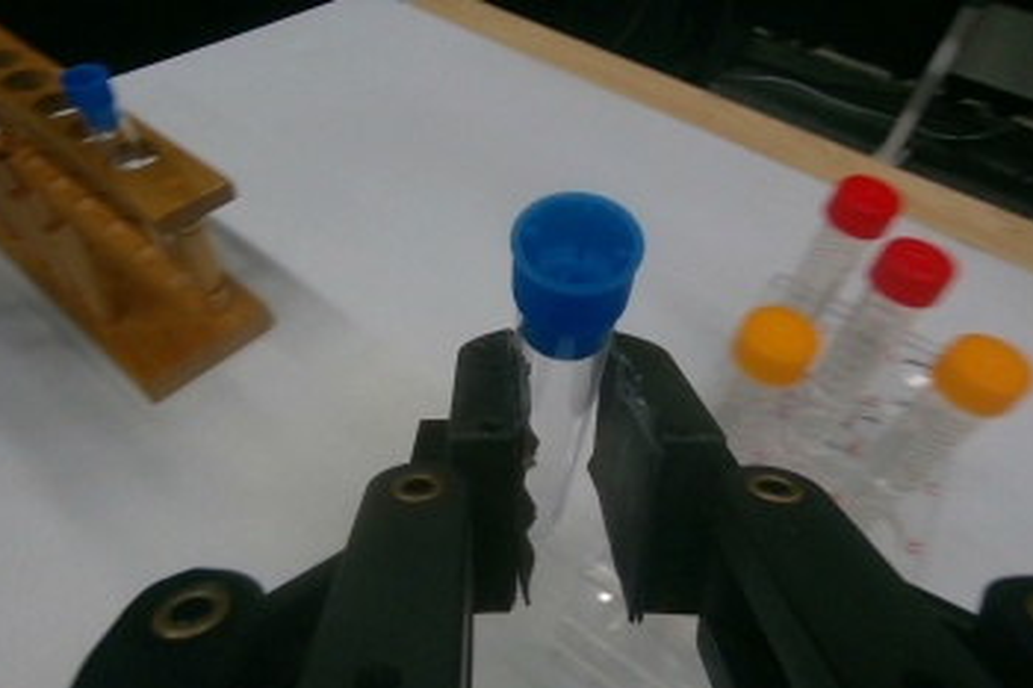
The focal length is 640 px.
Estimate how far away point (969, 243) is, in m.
0.430
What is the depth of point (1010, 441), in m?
0.301
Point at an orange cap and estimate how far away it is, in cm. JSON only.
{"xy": [984, 373], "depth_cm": 16.4}
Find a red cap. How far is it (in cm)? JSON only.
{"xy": [863, 208], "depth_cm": 20.0}
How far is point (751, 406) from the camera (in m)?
0.179
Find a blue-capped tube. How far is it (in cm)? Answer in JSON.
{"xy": [84, 81], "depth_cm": 24.5}
